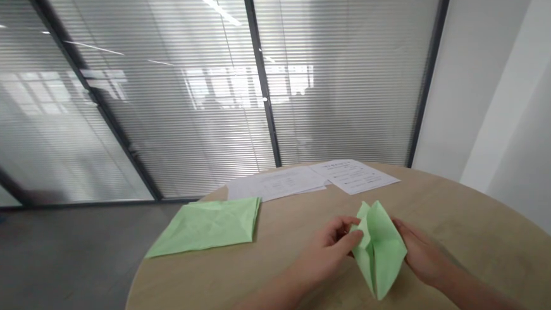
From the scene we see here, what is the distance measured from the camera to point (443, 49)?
111.1 cm

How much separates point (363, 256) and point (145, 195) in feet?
7.701

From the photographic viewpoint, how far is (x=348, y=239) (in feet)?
0.850

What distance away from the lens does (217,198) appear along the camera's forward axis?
0.663 metres

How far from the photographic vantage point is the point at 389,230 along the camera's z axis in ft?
0.784

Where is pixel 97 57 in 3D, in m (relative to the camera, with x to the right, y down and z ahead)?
(-5.073, -3.778, 7.562)

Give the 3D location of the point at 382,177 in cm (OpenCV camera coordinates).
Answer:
(37.5, 10.4, 64.8)

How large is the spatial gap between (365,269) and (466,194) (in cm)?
46.7

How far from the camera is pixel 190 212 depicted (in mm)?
584

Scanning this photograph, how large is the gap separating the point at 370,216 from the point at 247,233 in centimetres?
30.0

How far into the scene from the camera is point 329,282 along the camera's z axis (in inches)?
11.96

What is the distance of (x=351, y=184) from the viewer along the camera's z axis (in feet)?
2.034

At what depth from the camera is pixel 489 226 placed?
34.1 cm

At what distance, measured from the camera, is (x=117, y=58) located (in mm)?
7640

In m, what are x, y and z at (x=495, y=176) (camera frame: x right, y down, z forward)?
(1.200, 0.150, 0.869)
